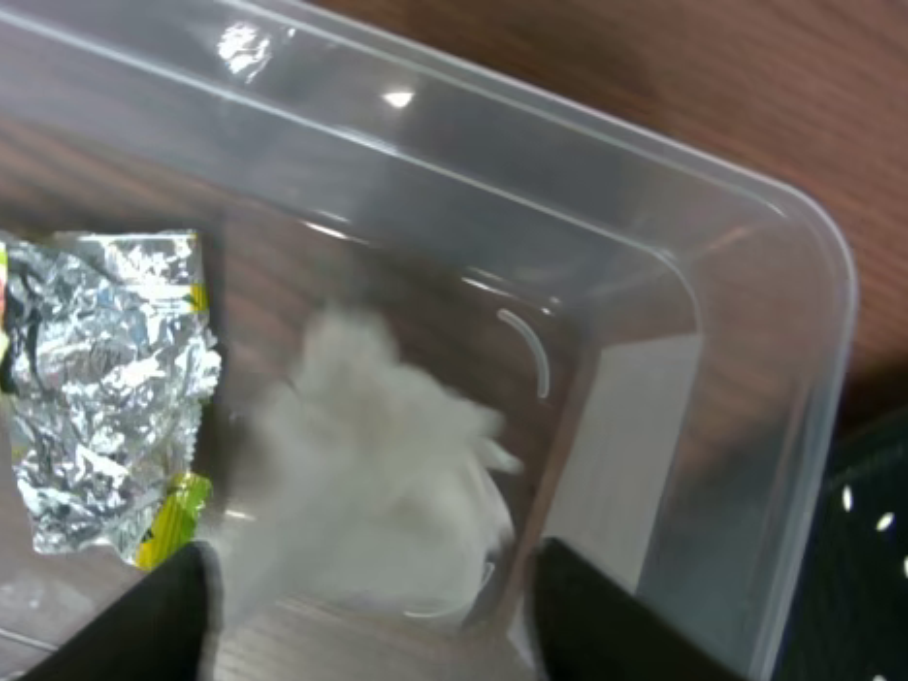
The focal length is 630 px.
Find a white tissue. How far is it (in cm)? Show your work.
Location: (375, 534)
Edge pixels: (363, 316), (368, 607)
Size in the image = √((368 - 363)² + (607 - 316)²) = 291 px
Physical size ≈ 9.1 cm
Distance = focal length · physical size / size in the image = 630 · 9.1 / 291 = 19.7 cm
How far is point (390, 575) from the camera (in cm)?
19.6
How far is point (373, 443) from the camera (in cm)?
19.9
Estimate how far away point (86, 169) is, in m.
0.20
